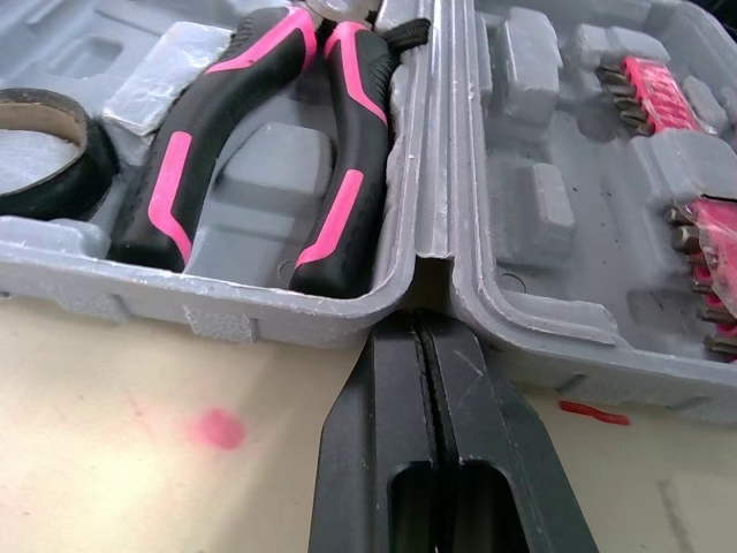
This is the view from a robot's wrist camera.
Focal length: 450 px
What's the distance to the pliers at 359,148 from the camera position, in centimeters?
About 10.7 cm
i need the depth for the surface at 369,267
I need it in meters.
About 0.094 m
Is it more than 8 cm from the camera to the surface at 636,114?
Yes
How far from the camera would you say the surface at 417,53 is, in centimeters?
About 13.6 cm
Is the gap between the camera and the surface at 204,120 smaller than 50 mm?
No
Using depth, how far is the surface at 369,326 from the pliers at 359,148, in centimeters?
About 4.7 cm
